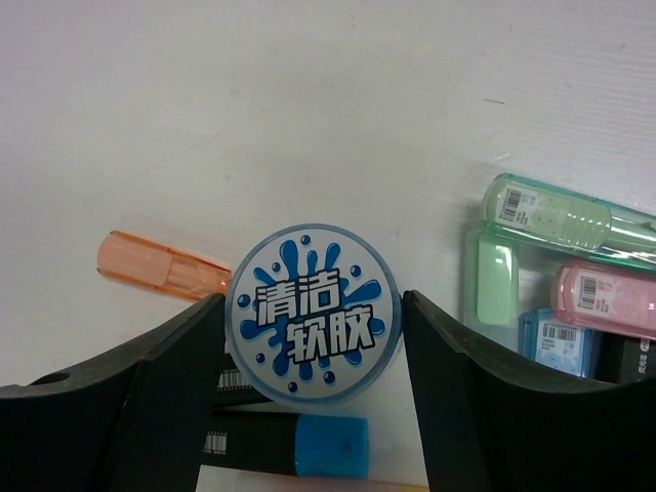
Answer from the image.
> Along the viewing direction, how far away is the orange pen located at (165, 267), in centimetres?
Roughly 22.3 cm.
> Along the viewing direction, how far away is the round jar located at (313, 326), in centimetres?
Roughly 13.0 cm.
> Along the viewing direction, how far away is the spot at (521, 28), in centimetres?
Roughly 21.9 cm.
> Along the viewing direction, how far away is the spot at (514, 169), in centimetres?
Roughly 20.5 cm.
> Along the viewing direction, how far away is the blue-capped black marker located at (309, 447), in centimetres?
Roughly 18.4 cm.
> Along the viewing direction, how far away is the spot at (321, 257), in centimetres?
Roughly 13.7 cm.
